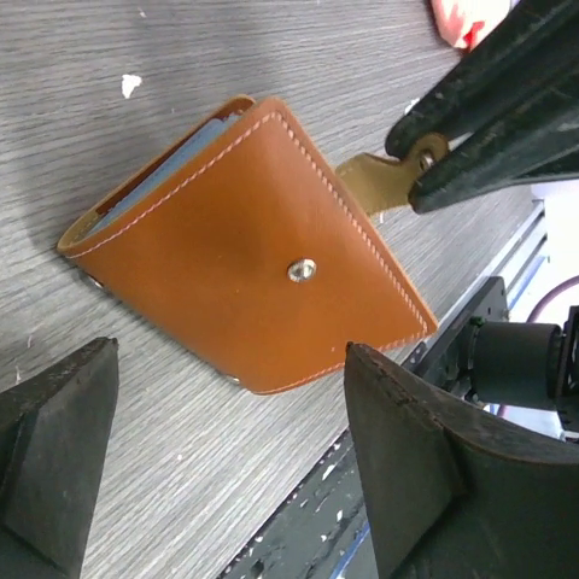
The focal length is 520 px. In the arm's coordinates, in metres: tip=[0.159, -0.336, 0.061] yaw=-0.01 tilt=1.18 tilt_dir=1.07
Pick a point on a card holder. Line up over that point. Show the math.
Card holder: pixel (229, 244)
Going straight down, the gripper lands at: (129, 352)
Offset right in the picture ≈ 0.000 m
Offset up in the picture ≈ 0.032 m
Picture right, in the arm's axes = (cos(yaw), sin(yaw)) = (cos(-0.01), sin(-0.01)) = (1.000, -0.010)
Picture up, in the arm's axes = (-sin(yaw), cos(yaw)) = (0.010, 1.000)
Move = offset right * picture right + offset up * picture up = 0.000 * (1.000, -0.010) + 0.032 * (0.010, 1.000) = (0.000, 0.032) m
Goal = tip + move = (0.159, -0.336) + (0.000, 0.032) = (0.159, -0.304) m
Distance to move = sqrt(0.000^2 + 0.032^2) = 0.032 m
Already lined up (within 0.02 m)? 0.032 >= 0.02, so no
